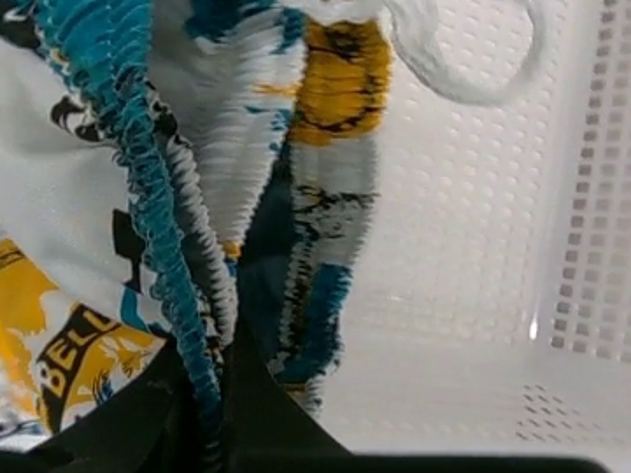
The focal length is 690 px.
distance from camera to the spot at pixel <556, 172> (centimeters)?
Approximately 44.0 cm
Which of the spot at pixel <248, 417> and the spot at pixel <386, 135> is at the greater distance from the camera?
The spot at pixel <386, 135>
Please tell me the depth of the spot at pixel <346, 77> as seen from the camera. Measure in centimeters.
Approximately 14.8 cm
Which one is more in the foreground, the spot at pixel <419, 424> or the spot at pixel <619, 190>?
The spot at pixel <419, 424>
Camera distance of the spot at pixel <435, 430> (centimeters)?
Approximately 36.1 cm
